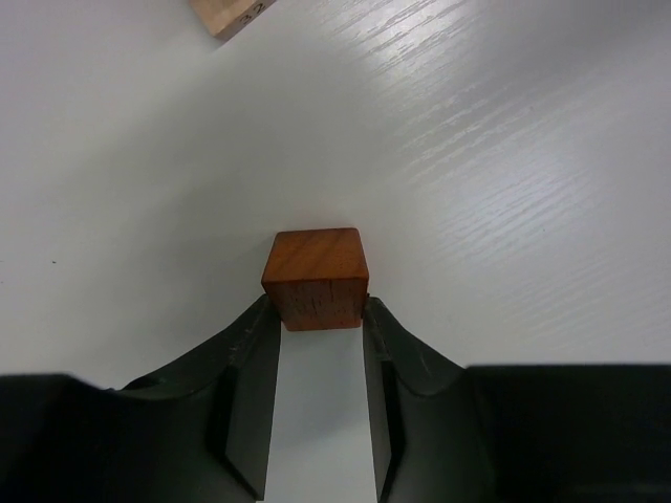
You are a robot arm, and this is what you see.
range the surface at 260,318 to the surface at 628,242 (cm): 13.5
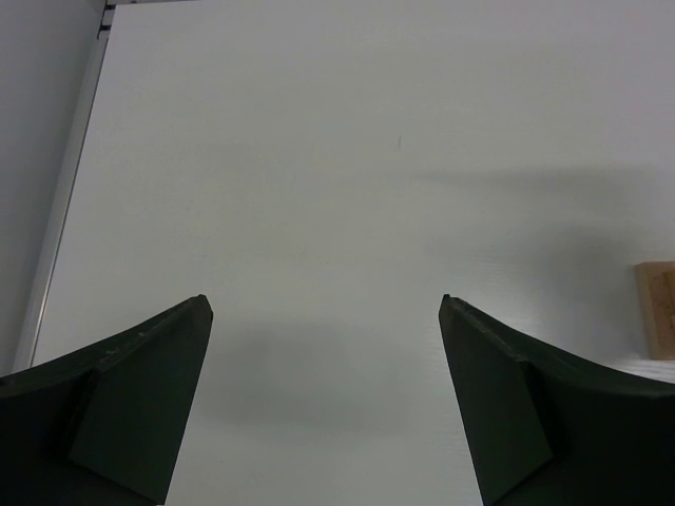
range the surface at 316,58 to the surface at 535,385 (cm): 41.8
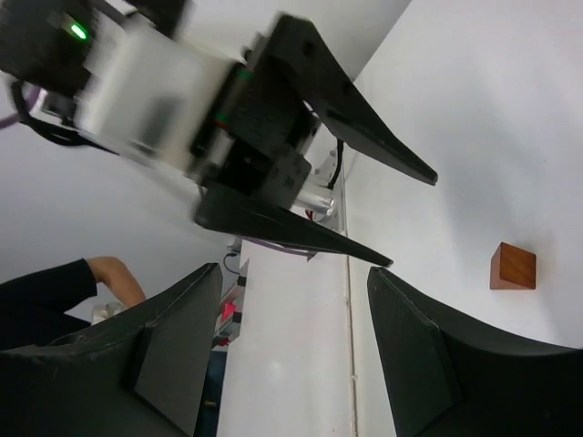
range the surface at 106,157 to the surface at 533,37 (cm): 113.9
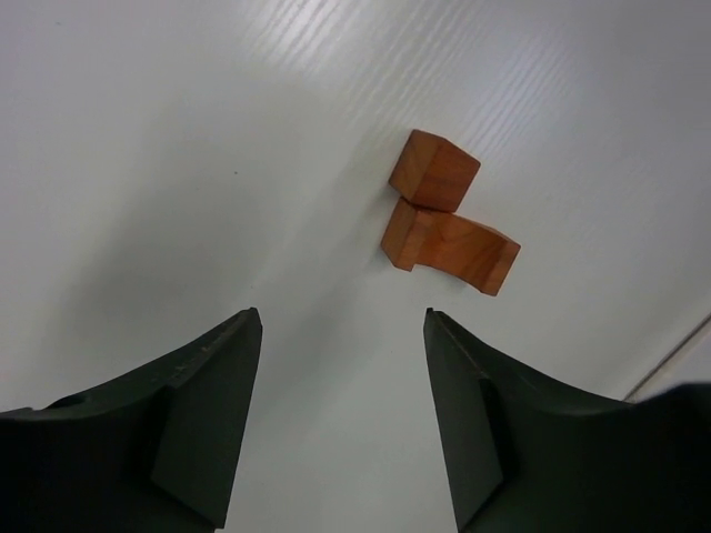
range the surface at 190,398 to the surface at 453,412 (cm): 6.3
